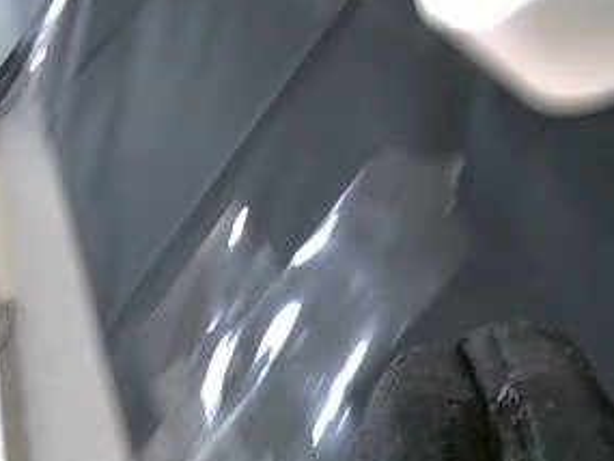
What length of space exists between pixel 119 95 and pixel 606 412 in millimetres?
347

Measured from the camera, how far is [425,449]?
6.9cm

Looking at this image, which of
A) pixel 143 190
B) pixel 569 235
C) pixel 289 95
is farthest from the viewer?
pixel 143 190

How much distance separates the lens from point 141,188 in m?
0.333

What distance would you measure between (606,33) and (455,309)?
61 mm

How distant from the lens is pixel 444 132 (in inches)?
8.10

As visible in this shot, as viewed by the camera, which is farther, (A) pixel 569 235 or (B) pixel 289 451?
(B) pixel 289 451

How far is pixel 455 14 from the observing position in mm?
165

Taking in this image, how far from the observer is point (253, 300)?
23.3 centimetres

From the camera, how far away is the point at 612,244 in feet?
0.504

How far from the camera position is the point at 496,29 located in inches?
6.34

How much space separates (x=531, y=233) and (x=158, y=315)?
13.8 cm

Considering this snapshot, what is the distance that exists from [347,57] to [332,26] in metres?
0.021

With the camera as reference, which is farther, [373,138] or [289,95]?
[289,95]

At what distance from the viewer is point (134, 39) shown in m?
0.416

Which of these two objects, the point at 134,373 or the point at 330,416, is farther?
the point at 134,373

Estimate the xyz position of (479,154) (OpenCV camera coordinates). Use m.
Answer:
(0.039, -0.017, 0.193)

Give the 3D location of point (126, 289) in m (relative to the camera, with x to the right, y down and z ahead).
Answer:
(-0.060, 0.020, 0.300)

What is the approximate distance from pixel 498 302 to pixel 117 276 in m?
0.175

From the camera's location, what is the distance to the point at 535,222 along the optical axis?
170mm

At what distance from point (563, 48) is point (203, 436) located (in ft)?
0.414

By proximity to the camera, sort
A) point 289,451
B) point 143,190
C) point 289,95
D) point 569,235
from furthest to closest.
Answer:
point 143,190 > point 289,95 > point 289,451 > point 569,235

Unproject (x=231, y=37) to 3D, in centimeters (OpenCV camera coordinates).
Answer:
(-2.7, -7.2, 33.5)
